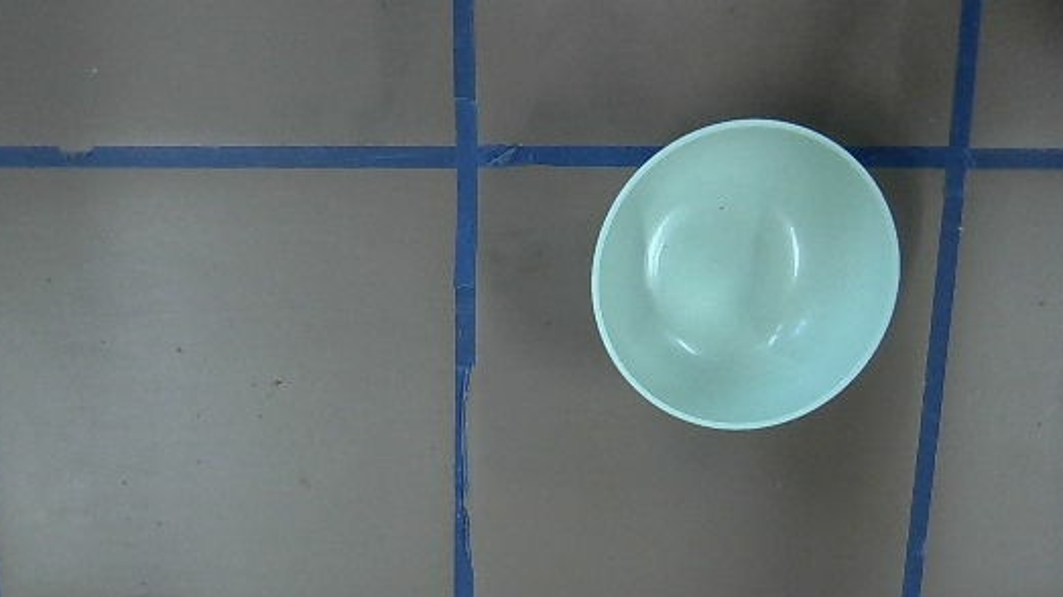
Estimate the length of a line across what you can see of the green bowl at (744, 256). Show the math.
True size ~ 13.5 cm
Opposite edges: (634, 385), (856, 163)
Size in pixels = sqrt((856 - 634)**2 + (385 - 163)**2) = 314 px
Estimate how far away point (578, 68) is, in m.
0.447
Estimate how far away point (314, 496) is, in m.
0.486
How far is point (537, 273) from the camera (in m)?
0.466
